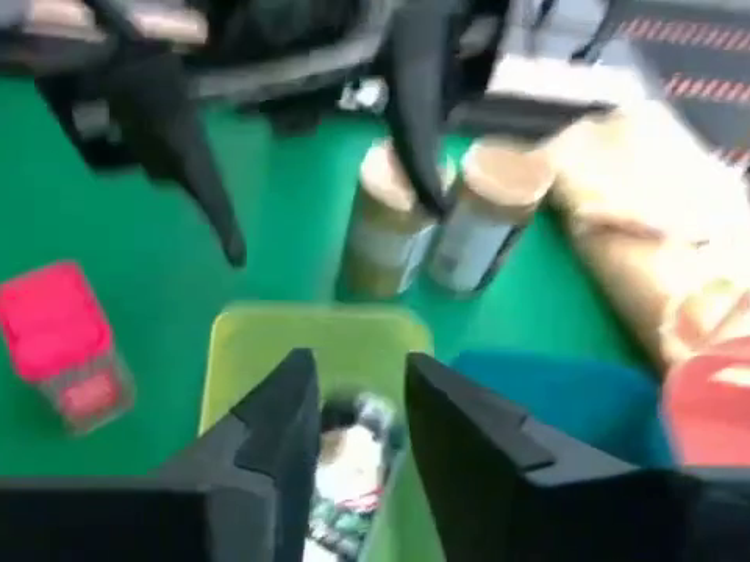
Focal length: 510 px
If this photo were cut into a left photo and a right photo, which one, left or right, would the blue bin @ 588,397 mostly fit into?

right

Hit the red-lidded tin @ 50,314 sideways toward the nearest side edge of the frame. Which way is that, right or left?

left

